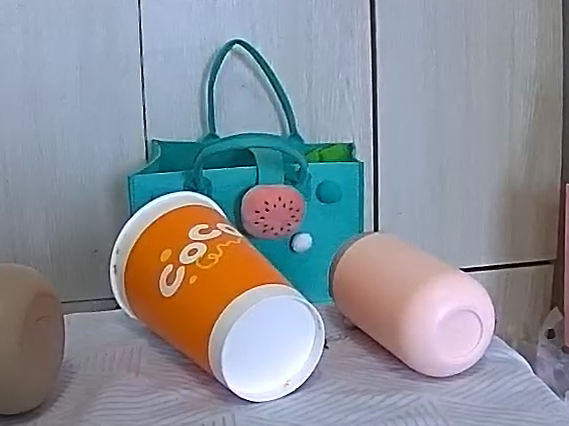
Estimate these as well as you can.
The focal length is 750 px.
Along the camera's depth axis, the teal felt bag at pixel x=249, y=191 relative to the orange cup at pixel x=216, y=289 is farther.
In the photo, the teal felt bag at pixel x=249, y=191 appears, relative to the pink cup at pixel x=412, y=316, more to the left.
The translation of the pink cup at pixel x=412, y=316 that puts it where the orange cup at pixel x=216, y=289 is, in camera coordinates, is 0.101 meters left, 0.014 meters up and 0.011 meters back.
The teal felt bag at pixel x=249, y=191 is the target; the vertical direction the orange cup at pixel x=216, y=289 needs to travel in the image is up.
